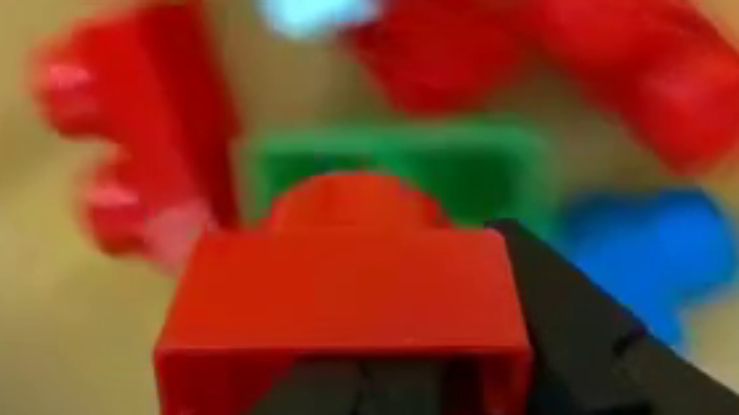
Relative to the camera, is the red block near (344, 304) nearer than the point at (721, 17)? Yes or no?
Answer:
Yes
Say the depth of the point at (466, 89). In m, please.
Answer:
That's 0.20 meters.
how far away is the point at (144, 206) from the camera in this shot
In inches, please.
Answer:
I'd say 8 inches.
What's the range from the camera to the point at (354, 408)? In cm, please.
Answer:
I'd say 6 centimeters.
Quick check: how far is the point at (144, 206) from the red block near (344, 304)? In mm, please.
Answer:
It comes to 138 millimeters.
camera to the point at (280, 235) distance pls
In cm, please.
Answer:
About 9 centimeters.
